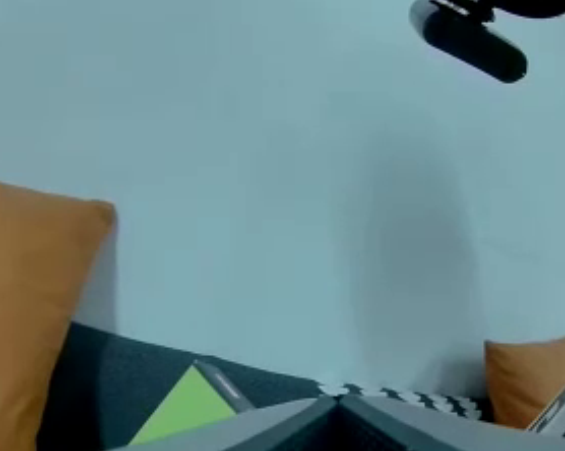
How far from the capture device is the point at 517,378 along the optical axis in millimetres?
350

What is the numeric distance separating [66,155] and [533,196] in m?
0.81

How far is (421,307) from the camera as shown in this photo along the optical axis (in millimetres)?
425

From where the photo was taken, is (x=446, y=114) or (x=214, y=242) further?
(x=446, y=114)

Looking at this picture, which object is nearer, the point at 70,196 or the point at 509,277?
the point at 70,196

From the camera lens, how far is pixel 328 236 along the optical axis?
0.40m

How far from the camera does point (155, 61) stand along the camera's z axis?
353 millimetres

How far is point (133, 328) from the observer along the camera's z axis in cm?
33.8

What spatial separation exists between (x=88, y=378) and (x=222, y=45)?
0.41 m

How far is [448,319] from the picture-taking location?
0.44 m

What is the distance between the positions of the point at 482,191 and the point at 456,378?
339mm

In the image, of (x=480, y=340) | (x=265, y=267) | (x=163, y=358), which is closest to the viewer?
(x=163, y=358)

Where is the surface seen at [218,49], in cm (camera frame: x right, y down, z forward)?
(-8.6, -22.5, 37.2)

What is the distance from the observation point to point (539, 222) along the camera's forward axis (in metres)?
0.53

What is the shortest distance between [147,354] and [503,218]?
0.61 meters

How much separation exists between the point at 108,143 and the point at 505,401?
26.01 inches

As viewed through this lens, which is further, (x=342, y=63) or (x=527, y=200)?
(x=527, y=200)

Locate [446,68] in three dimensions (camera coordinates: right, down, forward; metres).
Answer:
(0.278, -0.285, 0.466)

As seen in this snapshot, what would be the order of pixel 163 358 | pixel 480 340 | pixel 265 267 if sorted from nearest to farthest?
pixel 163 358 → pixel 265 267 → pixel 480 340

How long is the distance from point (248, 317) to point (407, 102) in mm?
394

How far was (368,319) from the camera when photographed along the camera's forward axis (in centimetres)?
40.4

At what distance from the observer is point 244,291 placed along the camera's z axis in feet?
1.22

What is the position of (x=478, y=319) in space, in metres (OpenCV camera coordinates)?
(0.340, 0.165, 0.454)
